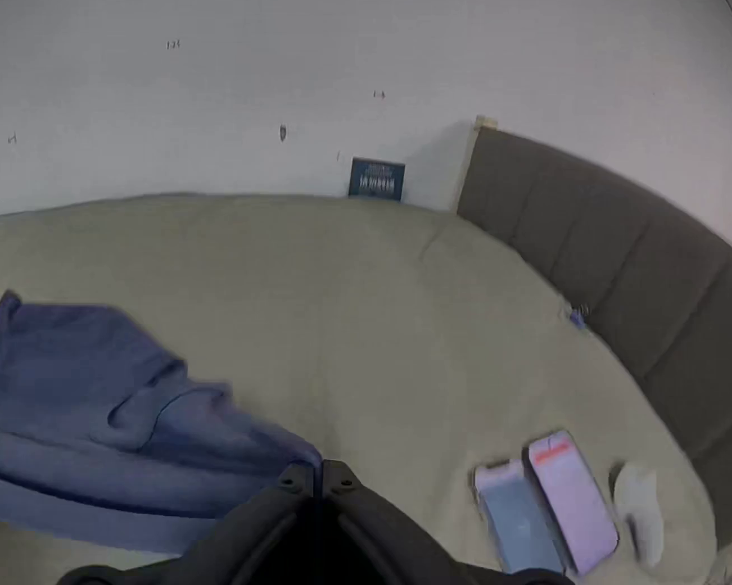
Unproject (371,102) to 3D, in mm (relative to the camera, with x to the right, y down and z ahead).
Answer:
(34, -581, 878)

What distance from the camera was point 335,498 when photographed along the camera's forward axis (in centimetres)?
7.8

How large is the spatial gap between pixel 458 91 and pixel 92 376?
1.16m

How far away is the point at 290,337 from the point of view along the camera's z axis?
386 mm

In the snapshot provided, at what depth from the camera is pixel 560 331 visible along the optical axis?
0.48m

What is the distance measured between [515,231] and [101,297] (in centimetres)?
86.6

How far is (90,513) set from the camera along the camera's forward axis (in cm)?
12.5

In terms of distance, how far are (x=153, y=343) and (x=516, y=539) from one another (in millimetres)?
423

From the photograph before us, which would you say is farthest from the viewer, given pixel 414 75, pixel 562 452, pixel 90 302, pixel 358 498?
pixel 414 75

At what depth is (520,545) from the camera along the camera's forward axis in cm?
21.2

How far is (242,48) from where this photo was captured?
2.271ft

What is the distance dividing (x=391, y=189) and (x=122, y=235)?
81.2cm

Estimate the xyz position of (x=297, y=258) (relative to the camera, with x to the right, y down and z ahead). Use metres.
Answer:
(-0.121, -0.063, 0.562)

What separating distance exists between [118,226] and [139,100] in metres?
0.44

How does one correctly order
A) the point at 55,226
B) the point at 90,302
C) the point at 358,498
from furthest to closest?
the point at 55,226 → the point at 90,302 → the point at 358,498

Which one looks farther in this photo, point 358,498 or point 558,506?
point 558,506

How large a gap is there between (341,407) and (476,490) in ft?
0.53

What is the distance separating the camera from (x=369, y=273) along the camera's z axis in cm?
55.5

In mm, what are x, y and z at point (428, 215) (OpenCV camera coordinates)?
(185, -226, 916)

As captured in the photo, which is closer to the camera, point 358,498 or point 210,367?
point 358,498

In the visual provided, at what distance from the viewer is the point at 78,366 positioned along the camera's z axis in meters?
0.23

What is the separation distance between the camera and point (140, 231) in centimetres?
57.1

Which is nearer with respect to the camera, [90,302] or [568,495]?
[568,495]
